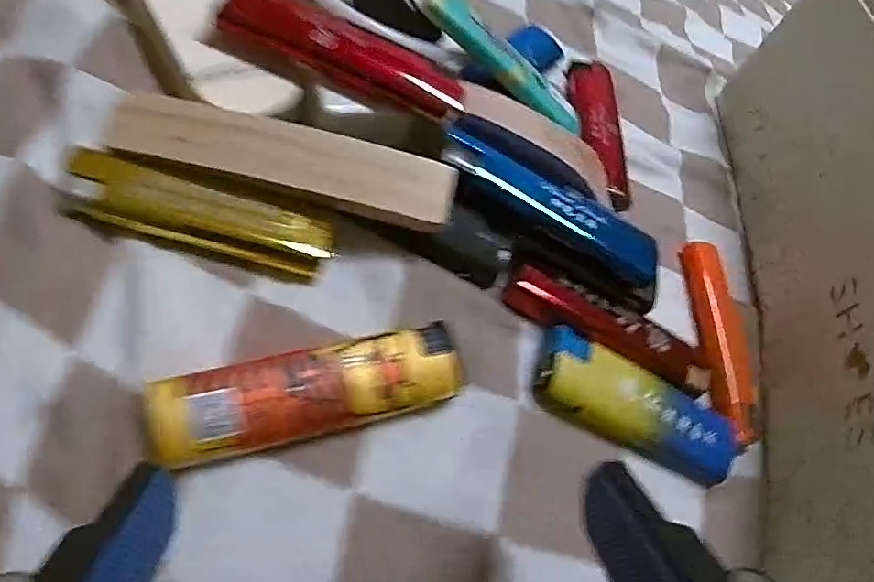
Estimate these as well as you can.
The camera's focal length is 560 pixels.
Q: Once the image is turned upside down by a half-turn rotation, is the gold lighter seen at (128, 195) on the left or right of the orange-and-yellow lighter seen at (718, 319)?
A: right
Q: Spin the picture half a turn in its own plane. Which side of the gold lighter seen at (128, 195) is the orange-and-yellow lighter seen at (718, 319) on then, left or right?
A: left
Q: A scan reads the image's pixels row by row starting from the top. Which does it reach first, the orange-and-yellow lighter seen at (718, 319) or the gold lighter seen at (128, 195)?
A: the gold lighter
